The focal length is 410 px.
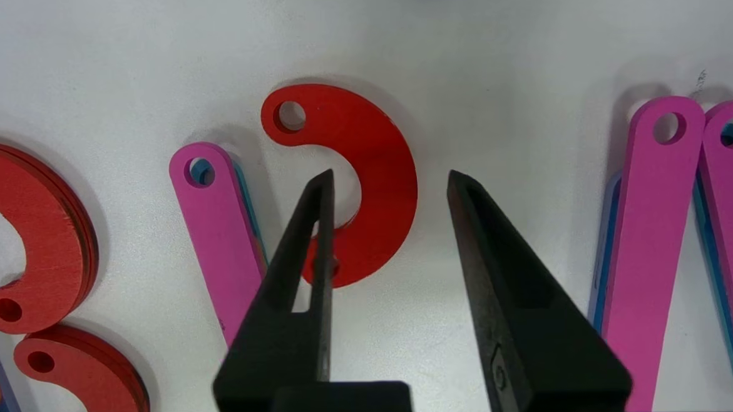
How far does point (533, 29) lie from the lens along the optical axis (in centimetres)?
12.2

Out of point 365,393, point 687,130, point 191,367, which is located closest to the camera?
point 365,393

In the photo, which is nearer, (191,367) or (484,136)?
(484,136)

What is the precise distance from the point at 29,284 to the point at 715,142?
0.229m

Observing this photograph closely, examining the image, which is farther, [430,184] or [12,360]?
[12,360]

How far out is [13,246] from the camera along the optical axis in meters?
0.145

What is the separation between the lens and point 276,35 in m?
0.124

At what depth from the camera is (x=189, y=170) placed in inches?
5.02

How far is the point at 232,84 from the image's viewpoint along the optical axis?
12.8 centimetres

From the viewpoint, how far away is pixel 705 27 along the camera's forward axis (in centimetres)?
12.1

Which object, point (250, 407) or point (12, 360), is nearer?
point (250, 407)

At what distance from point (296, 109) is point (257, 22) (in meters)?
0.029

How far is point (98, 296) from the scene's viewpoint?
5.95 inches

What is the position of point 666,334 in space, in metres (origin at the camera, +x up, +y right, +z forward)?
(-0.048, 0.112, 0.151)

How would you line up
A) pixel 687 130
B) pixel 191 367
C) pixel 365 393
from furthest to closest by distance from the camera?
pixel 191 367 → pixel 687 130 → pixel 365 393

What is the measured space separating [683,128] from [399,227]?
3.52 inches

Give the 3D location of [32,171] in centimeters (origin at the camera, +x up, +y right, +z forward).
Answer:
(1.1, -11.0, 13.0)

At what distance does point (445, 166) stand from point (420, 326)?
0.061 m

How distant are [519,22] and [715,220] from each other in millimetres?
88

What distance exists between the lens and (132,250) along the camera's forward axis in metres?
0.145

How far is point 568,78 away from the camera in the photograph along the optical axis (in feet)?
0.413

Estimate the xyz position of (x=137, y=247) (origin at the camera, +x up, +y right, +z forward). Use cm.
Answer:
(-1.5, -8.3, 14.5)

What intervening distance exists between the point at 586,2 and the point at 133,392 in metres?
0.209
